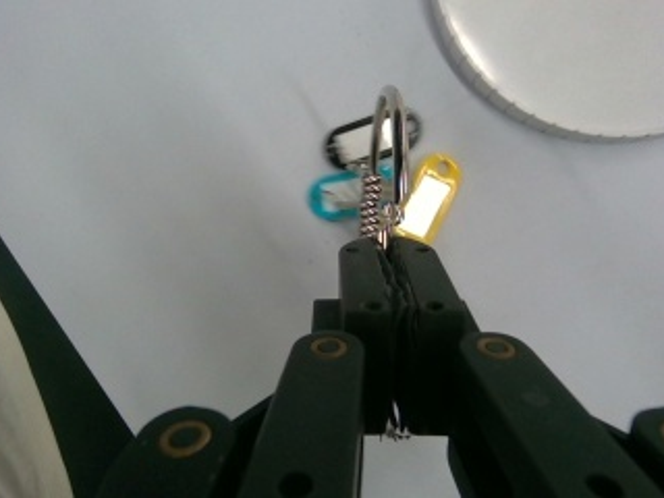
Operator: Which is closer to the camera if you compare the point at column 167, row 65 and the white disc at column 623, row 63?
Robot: white disc at column 623, row 63
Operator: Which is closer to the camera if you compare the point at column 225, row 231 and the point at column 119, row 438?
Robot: point at column 225, row 231
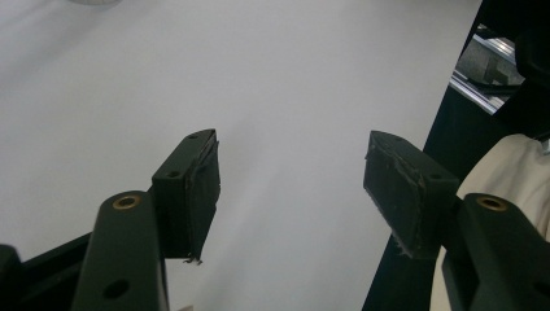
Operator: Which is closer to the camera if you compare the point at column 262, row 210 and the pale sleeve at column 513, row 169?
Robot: point at column 262, row 210
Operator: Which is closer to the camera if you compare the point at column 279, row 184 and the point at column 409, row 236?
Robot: point at column 409, row 236
